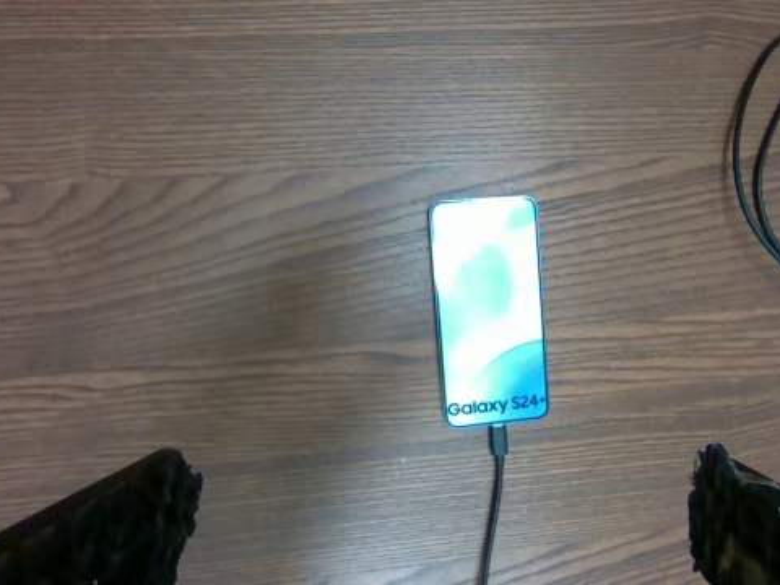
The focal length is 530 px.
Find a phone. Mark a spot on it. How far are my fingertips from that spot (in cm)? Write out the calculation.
Where the fingertips would meet: pixel (444, 480), depth ~ 9.5 cm
Phone: pixel (486, 262), depth ~ 36.7 cm
Ahead = object depth - fingertip depth = 36.7 - 9.5 = 27.2 cm
Right of the fingertips ~ 2.6 cm
Down from the fingertips ~ -5.5 cm
Straight-line distance = sqrt(ahead**2 + right**2 + down**2) = sqrt(27.2**2 + 2.6**2 + (-5.5)**2) = 27.9 cm
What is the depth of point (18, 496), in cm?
34.0
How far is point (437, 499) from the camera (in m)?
0.379
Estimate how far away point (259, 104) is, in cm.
34.9
